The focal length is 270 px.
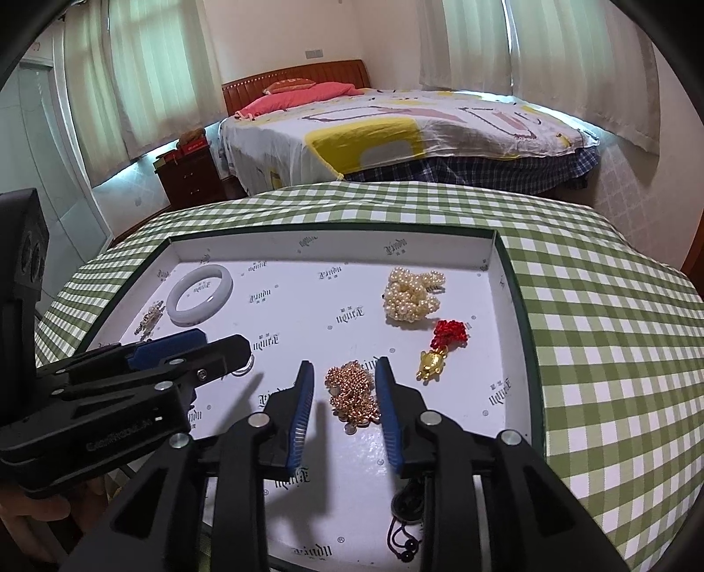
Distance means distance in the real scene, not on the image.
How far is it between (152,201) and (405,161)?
2423mm

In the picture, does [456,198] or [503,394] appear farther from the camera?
[456,198]

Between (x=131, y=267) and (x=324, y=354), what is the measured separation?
351 millimetres

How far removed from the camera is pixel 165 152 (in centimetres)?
151.1

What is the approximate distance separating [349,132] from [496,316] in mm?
377

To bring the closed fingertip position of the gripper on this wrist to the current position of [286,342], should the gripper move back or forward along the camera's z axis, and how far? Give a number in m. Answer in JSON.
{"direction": "forward", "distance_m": 0.044}

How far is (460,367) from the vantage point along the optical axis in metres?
0.140

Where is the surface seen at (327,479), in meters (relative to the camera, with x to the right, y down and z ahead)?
(-0.007, 0.086, 0.110)

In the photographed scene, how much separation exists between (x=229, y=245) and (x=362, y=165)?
0.948 feet

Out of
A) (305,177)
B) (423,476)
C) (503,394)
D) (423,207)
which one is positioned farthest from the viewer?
(305,177)

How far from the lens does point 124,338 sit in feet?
0.662

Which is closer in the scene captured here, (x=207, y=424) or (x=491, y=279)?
(x=207, y=424)

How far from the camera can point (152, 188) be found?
180.4 cm

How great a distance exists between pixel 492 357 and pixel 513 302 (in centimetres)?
3.5

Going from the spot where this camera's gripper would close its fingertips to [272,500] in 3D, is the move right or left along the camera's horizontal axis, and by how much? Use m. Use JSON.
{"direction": "left", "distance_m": 0.036}

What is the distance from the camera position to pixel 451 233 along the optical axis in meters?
0.183

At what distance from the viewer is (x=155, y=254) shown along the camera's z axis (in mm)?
243

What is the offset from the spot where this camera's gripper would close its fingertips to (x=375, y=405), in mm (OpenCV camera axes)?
(16, 17, 3)

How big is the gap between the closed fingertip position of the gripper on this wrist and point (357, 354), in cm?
3.1

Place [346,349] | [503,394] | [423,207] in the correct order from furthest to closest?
[423,207] → [346,349] → [503,394]

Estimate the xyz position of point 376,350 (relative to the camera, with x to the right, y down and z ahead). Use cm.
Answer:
(2.0, 2.9, 15.9)

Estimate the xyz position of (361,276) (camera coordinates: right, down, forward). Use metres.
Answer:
(0.015, -0.020, 0.207)

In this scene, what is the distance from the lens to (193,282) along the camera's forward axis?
0.238 m

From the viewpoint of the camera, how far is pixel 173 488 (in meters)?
0.044

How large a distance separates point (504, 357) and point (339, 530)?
12.8cm

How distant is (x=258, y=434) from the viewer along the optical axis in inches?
2.77
